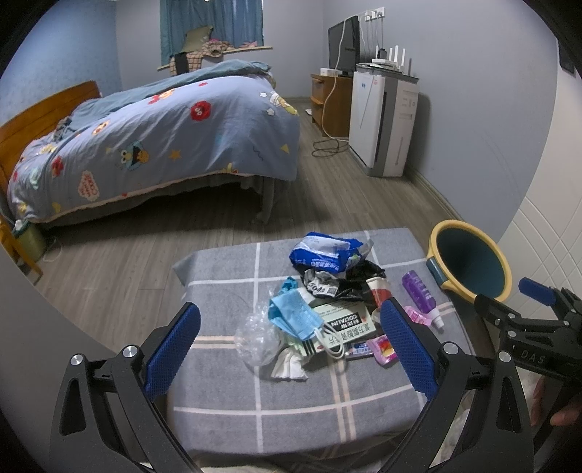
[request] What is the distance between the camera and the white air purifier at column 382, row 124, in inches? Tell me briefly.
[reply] 37.0 inches from the camera.
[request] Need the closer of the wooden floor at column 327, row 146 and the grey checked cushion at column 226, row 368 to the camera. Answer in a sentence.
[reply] The grey checked cushion is closest.
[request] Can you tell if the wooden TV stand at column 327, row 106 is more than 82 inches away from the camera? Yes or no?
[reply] no
